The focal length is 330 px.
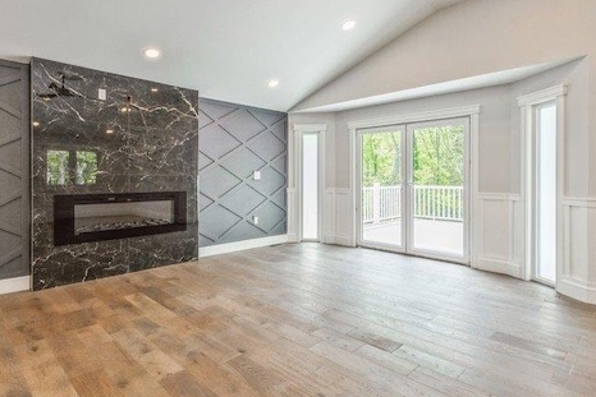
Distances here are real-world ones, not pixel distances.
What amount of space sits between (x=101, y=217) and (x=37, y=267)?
805 mm

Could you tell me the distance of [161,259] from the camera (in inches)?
176

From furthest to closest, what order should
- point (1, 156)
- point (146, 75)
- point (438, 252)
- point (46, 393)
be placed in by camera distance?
point (438, 252)
point (146, 75)
point (1, 156)
point (46, 393)

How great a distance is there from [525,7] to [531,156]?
1.63 m

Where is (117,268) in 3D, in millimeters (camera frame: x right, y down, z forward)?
(-2240, 853, 4041)

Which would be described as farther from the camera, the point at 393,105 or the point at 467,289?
the point at 393,105

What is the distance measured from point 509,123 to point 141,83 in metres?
4.70

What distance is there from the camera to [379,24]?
3972 millimetres

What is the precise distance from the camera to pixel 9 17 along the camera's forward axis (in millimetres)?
2708

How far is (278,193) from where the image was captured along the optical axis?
6.01m

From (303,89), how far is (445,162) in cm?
238

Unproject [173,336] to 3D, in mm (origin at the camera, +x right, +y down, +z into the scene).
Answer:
(-947, 1029, 2527)

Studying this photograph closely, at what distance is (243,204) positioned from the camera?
5.49 meters

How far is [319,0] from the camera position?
333 cm

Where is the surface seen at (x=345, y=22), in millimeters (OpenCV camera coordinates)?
(549, -2069, 3781)

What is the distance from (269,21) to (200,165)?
234 cm

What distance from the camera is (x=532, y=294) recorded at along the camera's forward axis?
11.8ft

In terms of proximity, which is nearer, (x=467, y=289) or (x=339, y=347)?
(x=339, y=347)

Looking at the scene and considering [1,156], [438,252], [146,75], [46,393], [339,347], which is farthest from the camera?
[438,252]

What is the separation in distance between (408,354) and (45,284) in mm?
3619

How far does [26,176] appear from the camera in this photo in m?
3.41

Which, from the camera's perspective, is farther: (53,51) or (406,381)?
(53,51)

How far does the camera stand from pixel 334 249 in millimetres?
5560
